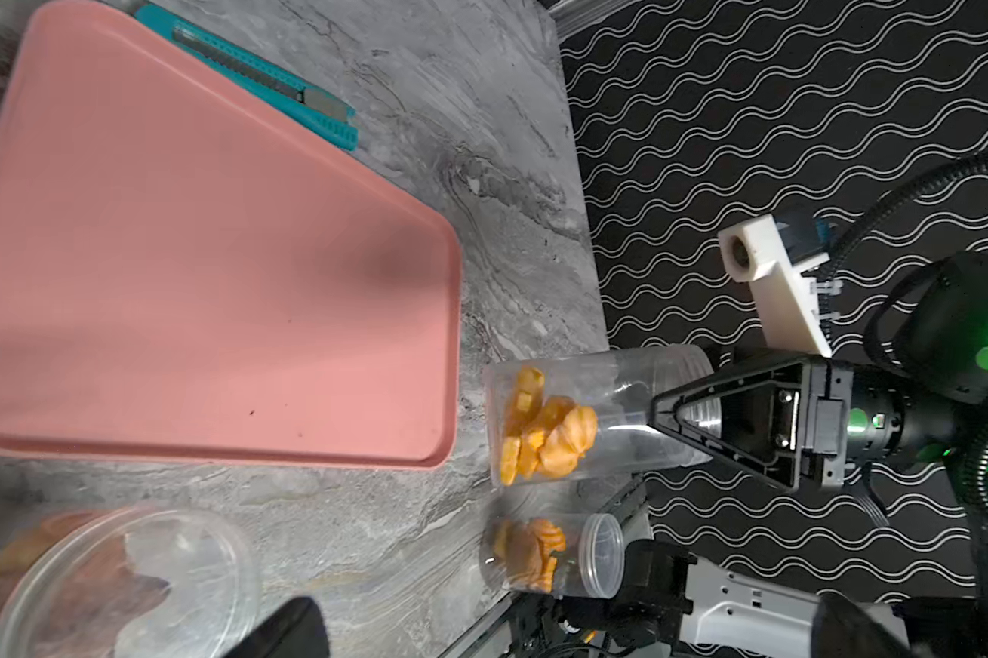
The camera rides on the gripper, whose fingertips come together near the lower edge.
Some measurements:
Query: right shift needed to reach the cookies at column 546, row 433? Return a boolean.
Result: false
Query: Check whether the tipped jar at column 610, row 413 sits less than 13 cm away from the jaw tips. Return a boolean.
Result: false
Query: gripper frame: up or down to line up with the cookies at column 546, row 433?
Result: down
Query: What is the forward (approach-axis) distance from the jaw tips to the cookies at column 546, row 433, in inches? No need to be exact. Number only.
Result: 6
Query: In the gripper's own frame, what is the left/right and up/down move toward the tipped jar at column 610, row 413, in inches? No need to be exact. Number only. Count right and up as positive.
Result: 1, -3
